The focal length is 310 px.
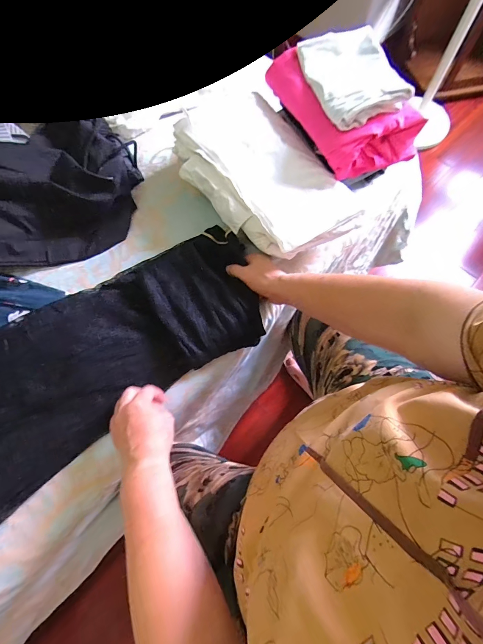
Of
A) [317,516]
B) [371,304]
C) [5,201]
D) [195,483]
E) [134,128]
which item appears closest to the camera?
[317,516]

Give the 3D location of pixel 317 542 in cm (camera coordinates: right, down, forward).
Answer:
(5.4, 15.8, 22.5)

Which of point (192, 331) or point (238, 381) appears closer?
point (192, 331)

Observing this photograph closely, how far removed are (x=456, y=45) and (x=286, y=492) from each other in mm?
1799

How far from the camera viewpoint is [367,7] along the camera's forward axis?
149.6cm

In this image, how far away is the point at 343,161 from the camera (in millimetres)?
541

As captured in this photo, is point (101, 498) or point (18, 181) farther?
point (18, 181)

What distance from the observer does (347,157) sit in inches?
20.90

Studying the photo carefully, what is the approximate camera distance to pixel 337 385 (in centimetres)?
56.6

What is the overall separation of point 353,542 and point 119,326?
17.70 inches

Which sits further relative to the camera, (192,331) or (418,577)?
(192,331)

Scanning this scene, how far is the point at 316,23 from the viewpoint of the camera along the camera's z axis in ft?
5.168

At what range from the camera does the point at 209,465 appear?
543 millimetres

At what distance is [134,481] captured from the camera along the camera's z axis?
38.2 centimetres

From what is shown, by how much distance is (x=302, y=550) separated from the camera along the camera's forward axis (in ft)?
0.737

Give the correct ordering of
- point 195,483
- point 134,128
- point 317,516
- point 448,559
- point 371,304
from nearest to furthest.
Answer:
point 448,559, point 317,516, point 371,304, point 195,483, point 134,128

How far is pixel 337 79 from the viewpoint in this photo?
551mm

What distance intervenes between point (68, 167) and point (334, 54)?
0.537 metres

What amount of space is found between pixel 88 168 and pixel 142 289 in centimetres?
27.9

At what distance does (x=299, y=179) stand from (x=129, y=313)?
38.9 centimetres

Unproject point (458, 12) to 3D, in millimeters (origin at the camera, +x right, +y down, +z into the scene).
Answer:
(822, -1174, 1192)

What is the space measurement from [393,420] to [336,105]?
0.527 metres

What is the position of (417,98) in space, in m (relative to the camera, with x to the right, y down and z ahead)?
(0.848, -1.077, 1.514)
